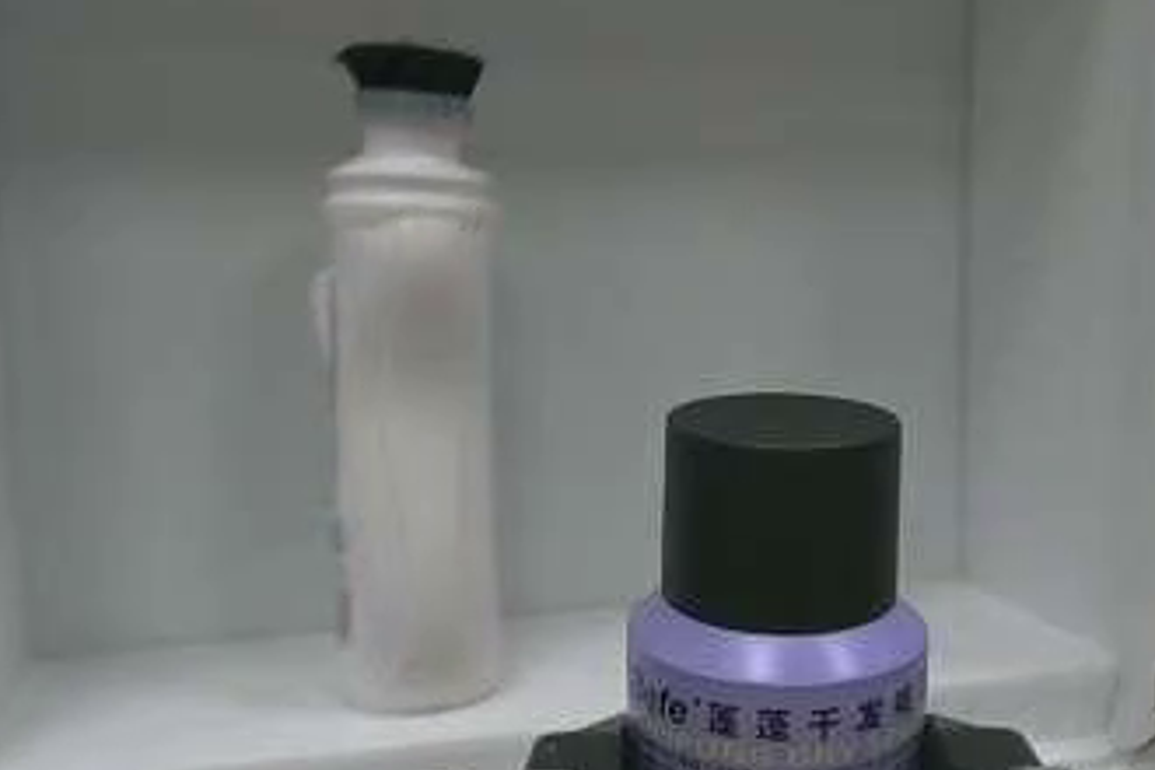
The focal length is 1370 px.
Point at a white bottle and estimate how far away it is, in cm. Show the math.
Pixel: (414, 404)
Edge pixels: (405, 43), (412, 711)
Apparent size = √((412 - 405)² + (711 - 43)²) = 668 px
Real size ≈ 14.5 cm
Depth = focal length × real size / apparent size = 1370 × 14.5 / 668 = 29.7 cm
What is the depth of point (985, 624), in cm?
37.6
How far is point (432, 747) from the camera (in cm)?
29.2
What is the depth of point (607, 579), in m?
0.393
